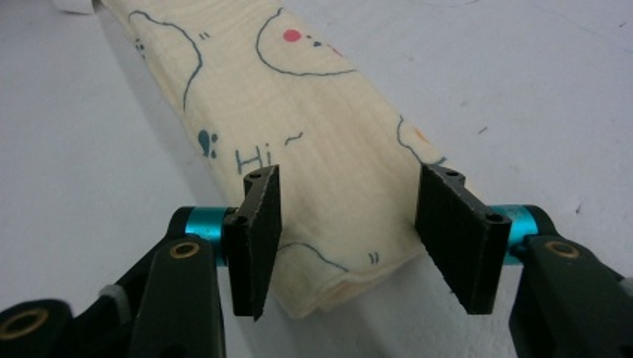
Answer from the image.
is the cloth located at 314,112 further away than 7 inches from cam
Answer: no
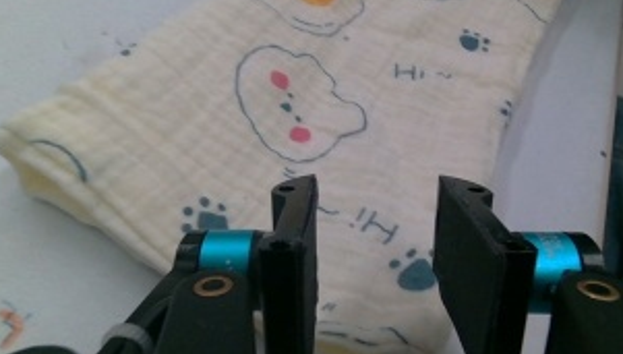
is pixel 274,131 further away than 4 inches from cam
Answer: yes
